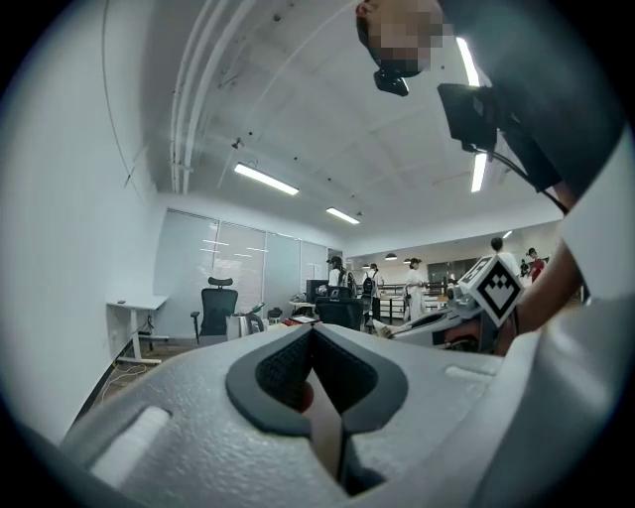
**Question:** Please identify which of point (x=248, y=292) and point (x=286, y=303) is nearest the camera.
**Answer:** Point (x=248, y=292).

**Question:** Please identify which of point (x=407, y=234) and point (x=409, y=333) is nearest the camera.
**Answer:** Point (x=409, y=333).

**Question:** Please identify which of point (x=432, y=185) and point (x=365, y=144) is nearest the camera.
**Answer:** Point (x=365, y=144).

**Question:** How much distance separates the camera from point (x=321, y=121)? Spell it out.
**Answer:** Two hundred sixteen centimetres.

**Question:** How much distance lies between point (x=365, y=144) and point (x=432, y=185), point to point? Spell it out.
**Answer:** Two hundred forty-five centimetres.

